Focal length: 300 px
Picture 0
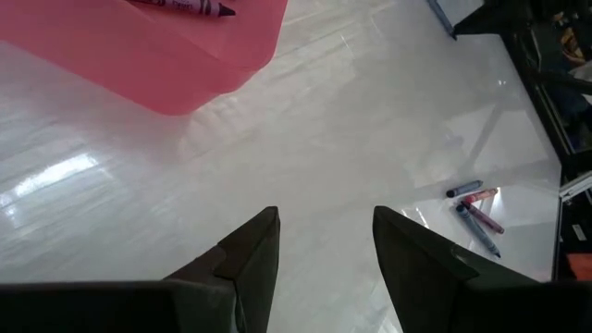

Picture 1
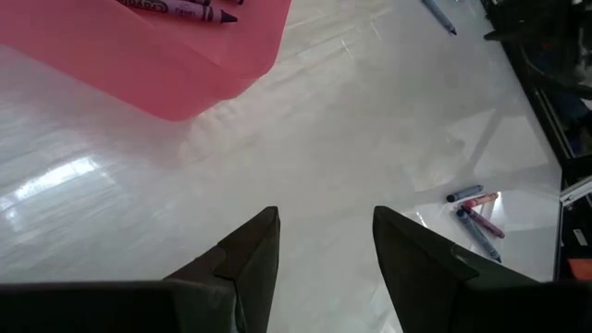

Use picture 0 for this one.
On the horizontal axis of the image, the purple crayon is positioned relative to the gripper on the right.
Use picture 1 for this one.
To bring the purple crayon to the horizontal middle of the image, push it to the left.
